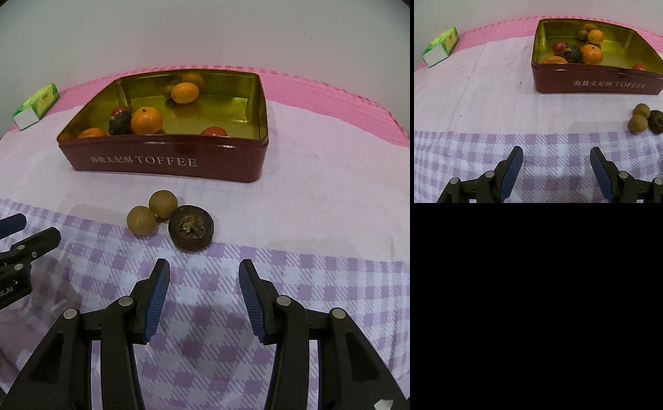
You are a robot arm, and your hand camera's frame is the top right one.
The dark red TOFFEE tin near 599,83 appears at a camera distance of 0.161m.
The camera is separated from the dark brown fruit near 657,121 by 0.120m.
The camera sees pixel 503,135 at a depth of 0.155m.
The photo places pixel 497,45 at a depth of 0.290m.
The camera is separated from pixel 465,179 by 0.123m.
The distance from the camera to pixel 647,76 comes out to 0.136m.
